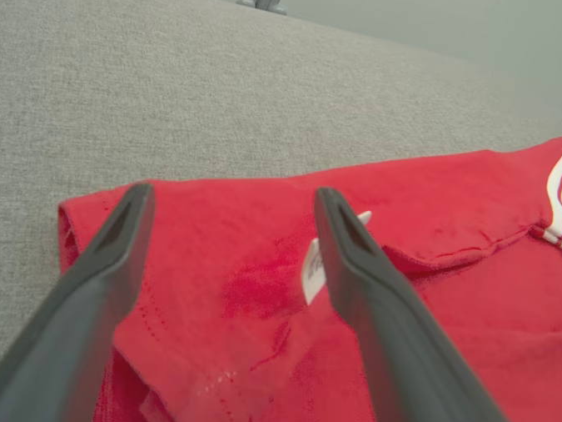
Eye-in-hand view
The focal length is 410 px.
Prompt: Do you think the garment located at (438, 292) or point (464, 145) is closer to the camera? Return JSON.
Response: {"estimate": "garment located at (438, 292)"}

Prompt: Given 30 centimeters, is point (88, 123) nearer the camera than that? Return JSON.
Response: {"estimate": true}

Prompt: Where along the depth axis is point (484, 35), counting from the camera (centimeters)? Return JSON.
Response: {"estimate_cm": 98.1}

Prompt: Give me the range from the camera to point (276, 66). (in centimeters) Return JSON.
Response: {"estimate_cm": 30.1}

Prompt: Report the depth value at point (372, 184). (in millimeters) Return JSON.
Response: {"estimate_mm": 241}

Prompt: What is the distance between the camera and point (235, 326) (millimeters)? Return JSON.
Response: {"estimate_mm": 150}

